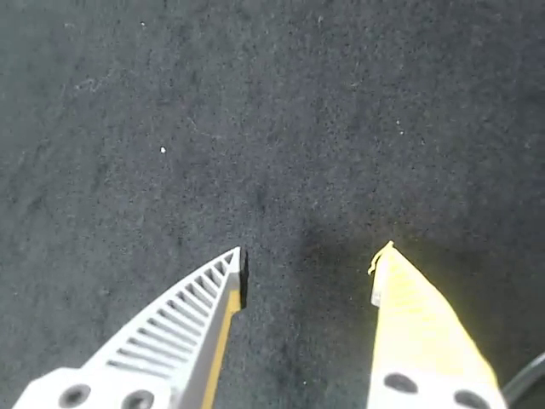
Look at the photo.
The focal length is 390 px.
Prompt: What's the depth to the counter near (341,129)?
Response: Roughly 147 mm

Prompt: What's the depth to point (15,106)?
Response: Roughly 188 mm

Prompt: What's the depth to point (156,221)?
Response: Roughly 163 mm

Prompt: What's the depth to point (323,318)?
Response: Roughly 143 mm

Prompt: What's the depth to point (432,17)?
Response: Roughly 142 mm

